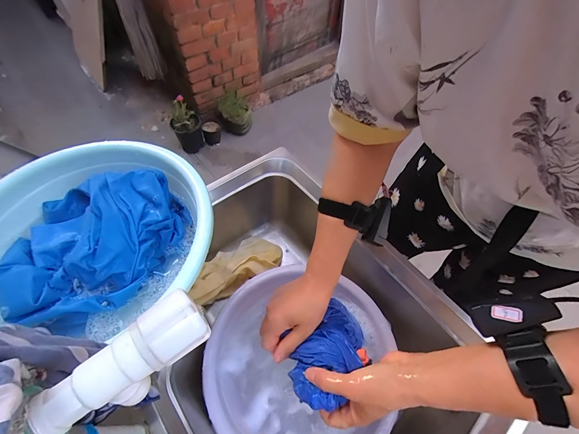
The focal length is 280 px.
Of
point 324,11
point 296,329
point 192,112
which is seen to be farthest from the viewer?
point 324,11

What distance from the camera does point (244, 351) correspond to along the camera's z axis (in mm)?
504

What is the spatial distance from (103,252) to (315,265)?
11.06 inches

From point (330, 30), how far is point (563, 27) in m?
2.24

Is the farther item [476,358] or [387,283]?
[387,283]

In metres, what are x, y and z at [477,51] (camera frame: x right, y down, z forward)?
(0.139, -0.122, 0.204)

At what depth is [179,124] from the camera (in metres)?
1.47

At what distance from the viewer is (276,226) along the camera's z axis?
69.4 cm

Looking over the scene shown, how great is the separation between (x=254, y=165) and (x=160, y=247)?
9.83 inches

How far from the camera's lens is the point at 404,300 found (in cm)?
57.0

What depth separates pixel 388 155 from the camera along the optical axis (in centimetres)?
35.7

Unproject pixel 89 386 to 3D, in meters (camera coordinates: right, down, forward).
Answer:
(-0.101, 0.086, 0.139)

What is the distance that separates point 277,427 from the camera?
0.46m

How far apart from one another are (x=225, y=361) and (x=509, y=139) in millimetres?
515

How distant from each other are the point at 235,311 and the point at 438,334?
0.38 m

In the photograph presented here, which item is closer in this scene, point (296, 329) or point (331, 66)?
point (296, 329)

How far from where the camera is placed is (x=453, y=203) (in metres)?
0.49

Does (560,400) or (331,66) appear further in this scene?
(331,66)

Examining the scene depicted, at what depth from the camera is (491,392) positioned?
0.26 meters

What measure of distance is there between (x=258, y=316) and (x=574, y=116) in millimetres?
523

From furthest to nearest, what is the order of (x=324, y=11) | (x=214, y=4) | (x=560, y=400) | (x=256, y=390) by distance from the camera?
(x=324, y=11) > (x=214, y=4) > (x=256, y=390) > (x=560, y=400)

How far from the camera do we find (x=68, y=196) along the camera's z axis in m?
0.42

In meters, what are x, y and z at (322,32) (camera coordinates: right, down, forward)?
(0.242, -1.330, 1.987)
